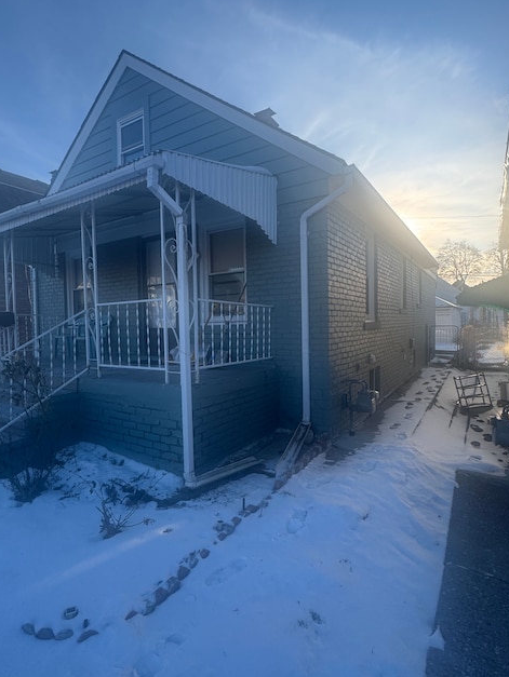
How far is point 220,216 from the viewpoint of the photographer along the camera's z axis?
609 cm

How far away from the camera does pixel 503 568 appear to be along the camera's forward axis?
3121 millimetres

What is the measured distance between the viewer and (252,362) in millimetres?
5815

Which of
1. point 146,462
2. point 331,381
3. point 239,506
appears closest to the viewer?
point 239,506

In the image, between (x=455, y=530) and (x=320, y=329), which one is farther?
(x=320, y=329)

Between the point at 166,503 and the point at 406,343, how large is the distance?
9745 mm

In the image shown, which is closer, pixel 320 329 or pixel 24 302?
pixel 320 329

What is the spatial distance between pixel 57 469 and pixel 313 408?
353 cm

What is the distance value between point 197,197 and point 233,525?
4.17 m

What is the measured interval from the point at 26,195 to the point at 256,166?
15638 millimetres

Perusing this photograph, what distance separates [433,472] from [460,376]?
885 cm

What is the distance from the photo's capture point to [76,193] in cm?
482

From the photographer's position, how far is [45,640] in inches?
95.0

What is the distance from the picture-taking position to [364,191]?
250 inches

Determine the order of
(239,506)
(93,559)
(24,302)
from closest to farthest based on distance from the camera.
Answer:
(93,559), (239,506), (24,302)

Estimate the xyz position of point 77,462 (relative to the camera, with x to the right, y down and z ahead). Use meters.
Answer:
(-2.32, 1.62, 5.08)

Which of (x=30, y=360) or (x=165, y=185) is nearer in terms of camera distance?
(x=165, y=185)

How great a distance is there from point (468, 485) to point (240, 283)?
4.15 meters

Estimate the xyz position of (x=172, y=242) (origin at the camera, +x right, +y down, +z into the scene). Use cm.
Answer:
(-123, -143, 582)

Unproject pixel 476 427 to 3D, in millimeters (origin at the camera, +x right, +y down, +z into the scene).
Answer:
(3823, 1530, 6905)

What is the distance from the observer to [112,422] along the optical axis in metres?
5.25

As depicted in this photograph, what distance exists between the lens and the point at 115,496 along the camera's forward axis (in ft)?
14.1

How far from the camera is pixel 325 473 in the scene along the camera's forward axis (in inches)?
191
